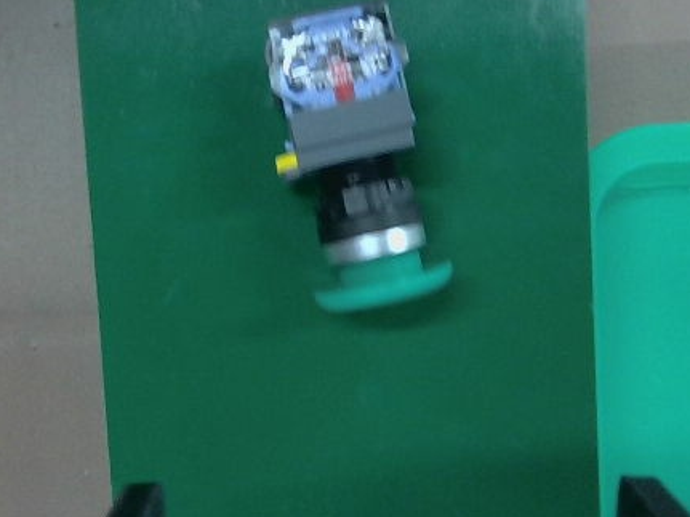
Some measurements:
### What is the depth value of the spot at (453, 29)?
around 8.3 inches

### What's the 3D distance the spot at (178, 260) to the spot at (330, 295)?
around 1.8 inches

### Quick one: depth of the spot at (226, 400)?
around 8.6 inches

### Distance of the spot at (228, 45) from the lens?
around 8.2 inches

### dist the spot at (453, 29) to the spot at (336, 183)?
around 2.3 inches

### Quick one: depth of the spot at (336, 183)?
around 7.9 inches

### Estimate the true distance between the spot at (228, 45) and the spot at (226, 400).
around 4.1 inches

